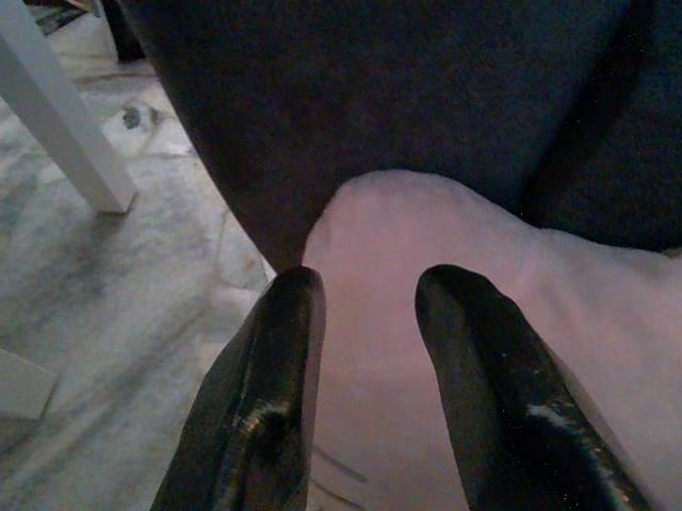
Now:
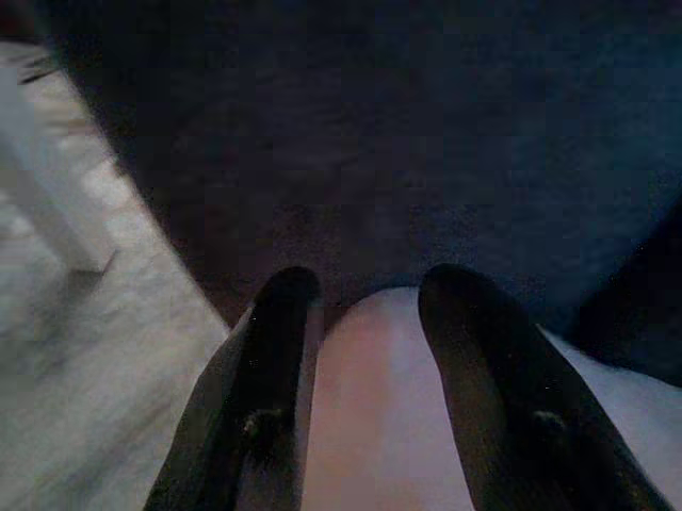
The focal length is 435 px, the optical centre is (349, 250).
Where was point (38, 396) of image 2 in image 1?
[83, 317]
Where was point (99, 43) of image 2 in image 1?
out of view
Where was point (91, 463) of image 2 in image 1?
[134, 367]
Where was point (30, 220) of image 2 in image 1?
[57, 168]
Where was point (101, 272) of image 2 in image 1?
[125, 212]
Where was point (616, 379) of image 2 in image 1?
[539, 232]
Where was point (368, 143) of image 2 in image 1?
[341, 48]
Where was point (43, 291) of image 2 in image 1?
[75, 231]
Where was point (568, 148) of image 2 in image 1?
[481, 44]
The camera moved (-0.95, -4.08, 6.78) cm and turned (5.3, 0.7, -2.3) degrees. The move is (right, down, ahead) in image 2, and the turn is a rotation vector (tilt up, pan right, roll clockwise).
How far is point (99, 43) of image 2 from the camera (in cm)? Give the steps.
In image 1: out of view, so can't triangulate
Estimated depth ~ 13.2 cm
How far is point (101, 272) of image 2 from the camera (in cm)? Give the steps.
In image 1: (125, 212)
Lens distortion: small
With the camera's turn undone = (125, 212) rotated by (-5.3, -0.7, 2.3) degrees = (120, 243)
Parallax in y = 243 - 272 = -29 px
Pixels from centre = 243 - 250 = -7 px
Depth = (focal length * move down - pixels from centre * move ahead) / parallax = (435 * (-4.08) - (-7) * 6.78) / (-29) = (-1774.8 - (-47.46)) / (-29) = -1727.34 / (-29) = 59.6 cm
